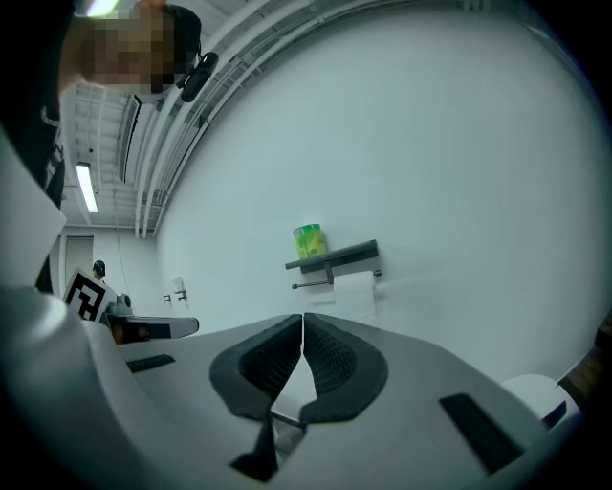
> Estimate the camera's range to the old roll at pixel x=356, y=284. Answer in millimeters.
about 357 millimeters
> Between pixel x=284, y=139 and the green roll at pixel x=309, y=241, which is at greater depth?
pixel x=284, y=139
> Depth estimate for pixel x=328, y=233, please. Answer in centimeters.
about 49.4 centimeters
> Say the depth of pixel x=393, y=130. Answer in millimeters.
about 369 millimeters
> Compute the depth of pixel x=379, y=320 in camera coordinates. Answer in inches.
about 16.0 inches
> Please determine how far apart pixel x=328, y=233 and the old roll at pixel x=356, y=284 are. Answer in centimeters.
about 20.4 centimeters
